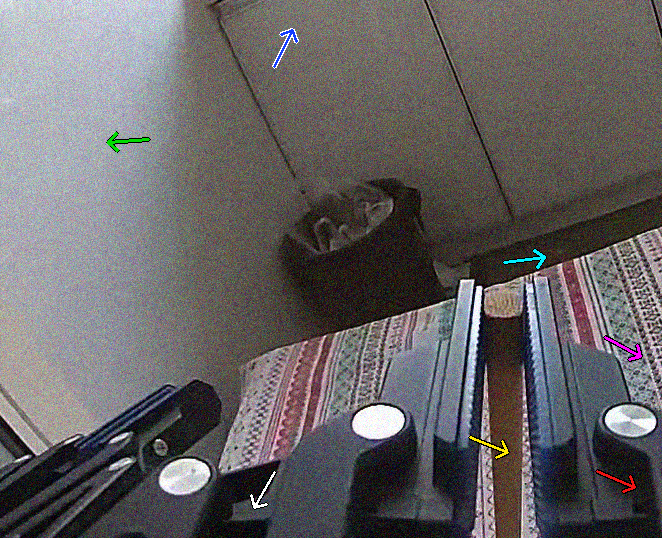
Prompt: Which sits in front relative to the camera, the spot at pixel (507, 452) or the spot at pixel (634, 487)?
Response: spot at pixel (634, 487)

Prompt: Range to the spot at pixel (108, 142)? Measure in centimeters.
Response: 83.0

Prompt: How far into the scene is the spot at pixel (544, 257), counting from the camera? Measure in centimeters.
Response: 124.0

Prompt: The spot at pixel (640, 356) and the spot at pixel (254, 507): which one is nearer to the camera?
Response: spot at pixel (254, 507)

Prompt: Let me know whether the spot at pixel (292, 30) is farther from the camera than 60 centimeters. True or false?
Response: True.

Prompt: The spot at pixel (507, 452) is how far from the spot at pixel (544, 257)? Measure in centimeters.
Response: 118.2

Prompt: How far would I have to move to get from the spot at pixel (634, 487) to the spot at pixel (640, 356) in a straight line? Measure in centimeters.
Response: 52.5

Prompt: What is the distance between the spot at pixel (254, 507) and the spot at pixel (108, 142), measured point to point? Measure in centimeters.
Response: 83.4

